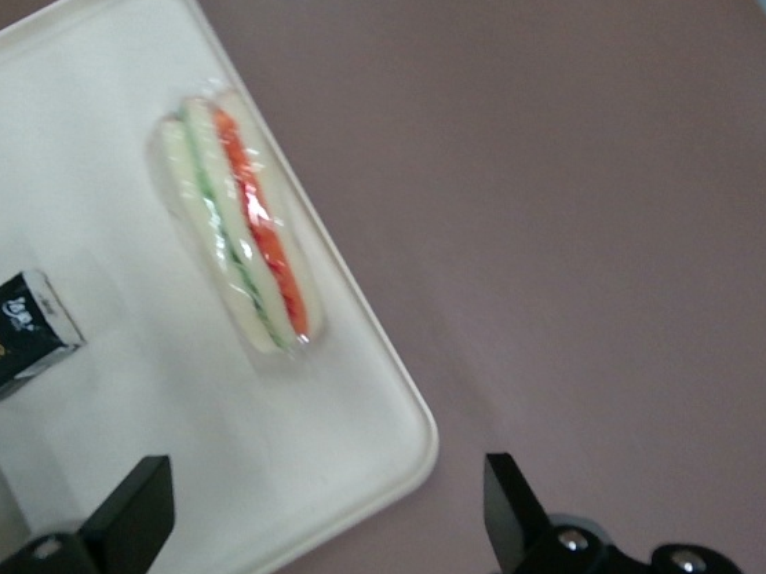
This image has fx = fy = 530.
The along-axis distance from the fingertips to the tray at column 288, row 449 works out to 16 cm.
The left/right gap between the gripper fingers and the tray measures 4 cm left.
